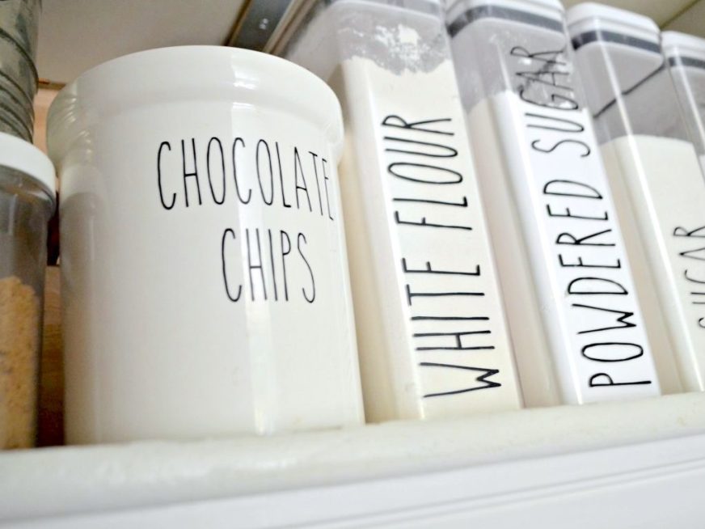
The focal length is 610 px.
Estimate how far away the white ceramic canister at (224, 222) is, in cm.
29.7
